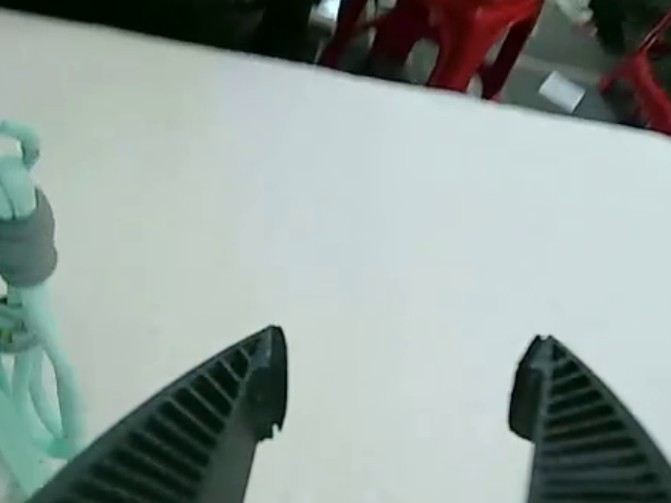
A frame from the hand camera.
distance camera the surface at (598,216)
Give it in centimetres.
44.6 cm.
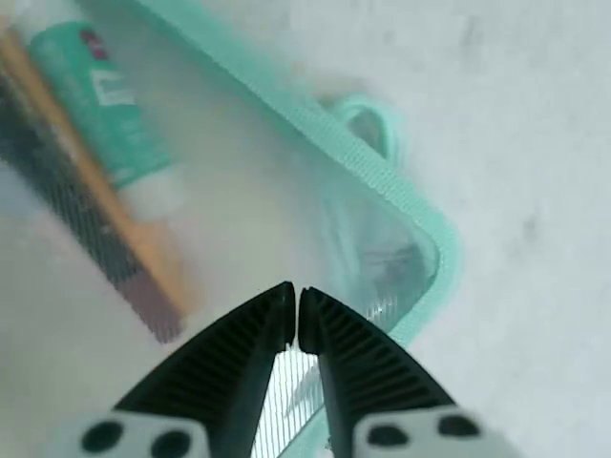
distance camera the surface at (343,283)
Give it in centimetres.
17.5 cm.
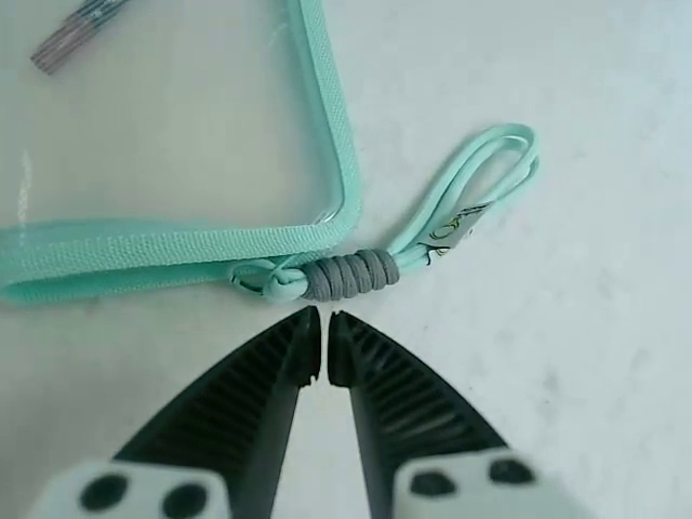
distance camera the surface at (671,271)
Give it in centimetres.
26.4 cm.
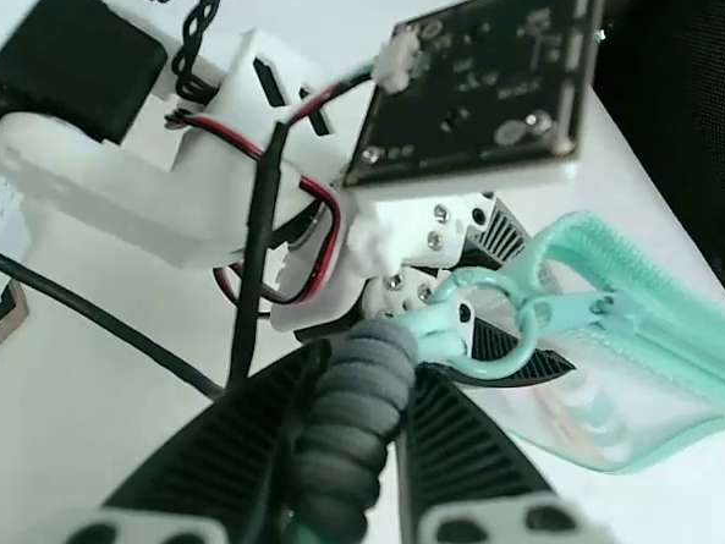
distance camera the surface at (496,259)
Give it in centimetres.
19.2 cm.
